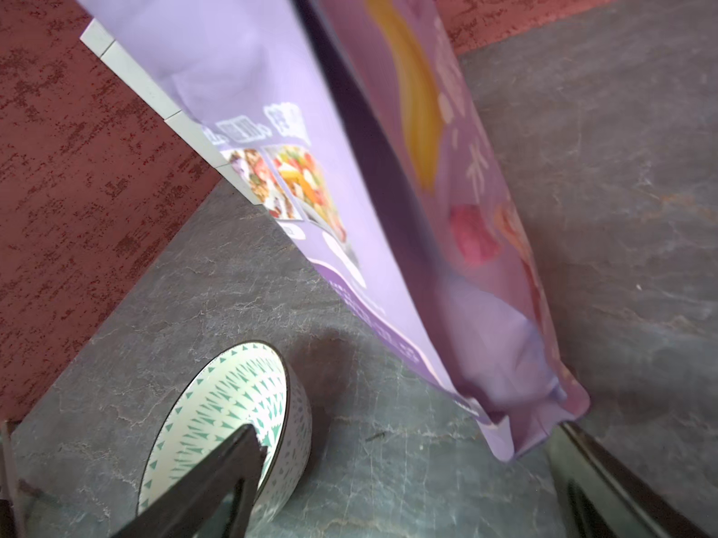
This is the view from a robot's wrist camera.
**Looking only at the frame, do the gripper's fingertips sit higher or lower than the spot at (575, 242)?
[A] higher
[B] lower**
[B]

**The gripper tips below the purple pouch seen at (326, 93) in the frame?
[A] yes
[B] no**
[A]

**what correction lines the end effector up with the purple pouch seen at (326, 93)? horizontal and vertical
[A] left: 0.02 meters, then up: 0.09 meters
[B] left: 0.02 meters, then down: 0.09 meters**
[A]

